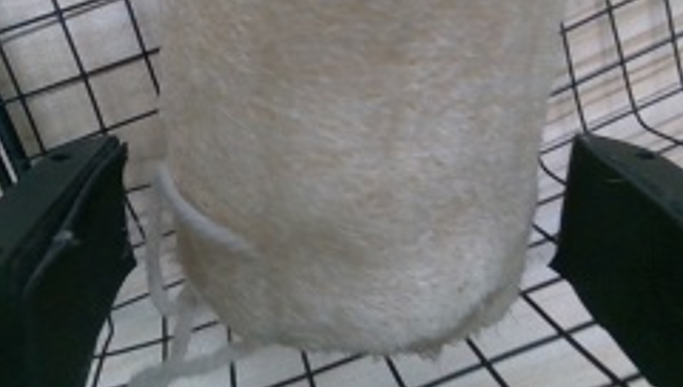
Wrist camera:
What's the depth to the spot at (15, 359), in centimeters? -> 6.4 cm
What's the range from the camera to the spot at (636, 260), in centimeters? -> 8.3 cm
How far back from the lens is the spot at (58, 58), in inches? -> 4.7 in
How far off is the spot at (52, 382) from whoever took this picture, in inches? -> 2.8 in
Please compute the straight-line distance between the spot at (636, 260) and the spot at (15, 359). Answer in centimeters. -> 7.4 cm
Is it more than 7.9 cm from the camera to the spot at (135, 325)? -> Yes
